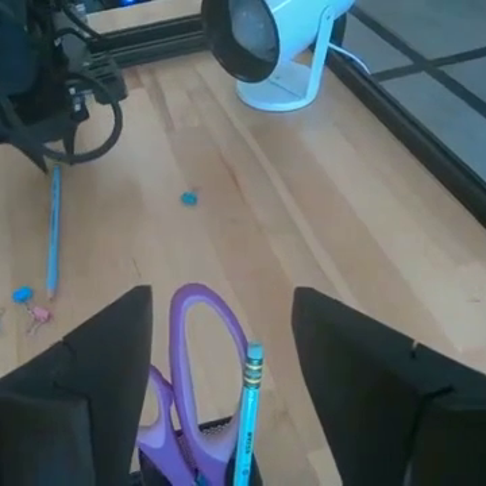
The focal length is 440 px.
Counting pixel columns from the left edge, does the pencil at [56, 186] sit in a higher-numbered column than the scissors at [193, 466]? No.
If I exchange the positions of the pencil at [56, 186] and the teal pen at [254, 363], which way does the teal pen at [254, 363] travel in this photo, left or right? Left.
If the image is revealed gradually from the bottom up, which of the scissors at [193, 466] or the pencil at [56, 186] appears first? The scissors.
